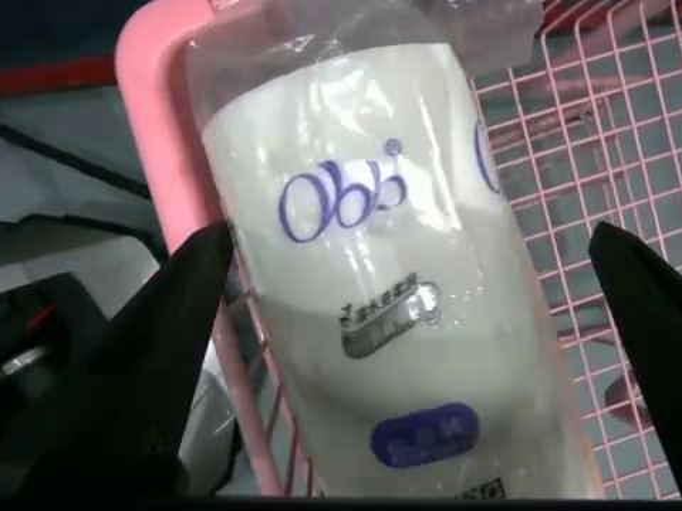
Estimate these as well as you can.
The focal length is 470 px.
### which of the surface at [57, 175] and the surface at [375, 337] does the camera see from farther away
the surface at [57, 175]

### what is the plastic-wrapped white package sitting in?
it's sitting in a pink wire basket.

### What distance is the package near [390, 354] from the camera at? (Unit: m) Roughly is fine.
0.10 meters

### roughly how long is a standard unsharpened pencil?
about 19 cm

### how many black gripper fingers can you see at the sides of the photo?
there are two black gripper fingers.

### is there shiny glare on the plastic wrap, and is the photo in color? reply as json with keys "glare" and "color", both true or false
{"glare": true, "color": true}

